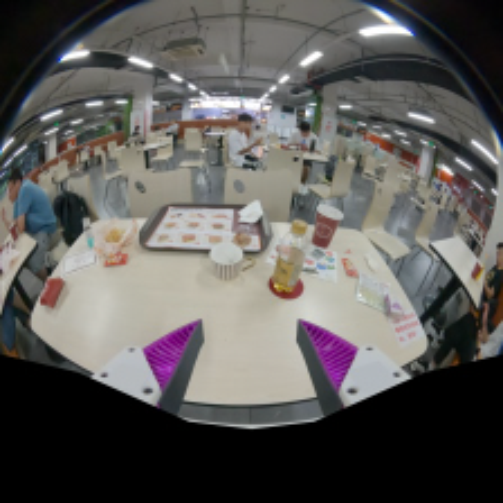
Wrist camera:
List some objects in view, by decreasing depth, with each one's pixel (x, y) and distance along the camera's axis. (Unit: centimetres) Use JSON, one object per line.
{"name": "beige chair", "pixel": [165, 153], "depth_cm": 313.8}
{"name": "beige chair", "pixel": [342, 178], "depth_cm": 183.2}
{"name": "beige chair", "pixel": [378, 212], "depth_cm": 138.5}
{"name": "beige chair", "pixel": [272, 189], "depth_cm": 92.7}
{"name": "beige chair", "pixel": [149, 191], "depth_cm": 84.7}
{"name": "crumpled white napkin", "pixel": [250, 214], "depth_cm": 70.6}
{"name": "brown serving tray", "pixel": [261, 227], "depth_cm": 65.6}
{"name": "red packet", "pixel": [349, 268], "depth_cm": 55.8}
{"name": "red paper cup", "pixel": [328, 218], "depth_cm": 55.4}
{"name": "red packet", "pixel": [120, 259], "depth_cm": 48.1}
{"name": "clear plastic packet", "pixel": [373, 293], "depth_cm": 47.5}
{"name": "red round coaster", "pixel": [297, 290], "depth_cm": 47.3}
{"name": "plastic bottle", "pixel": [288, 270], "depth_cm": 42.0}

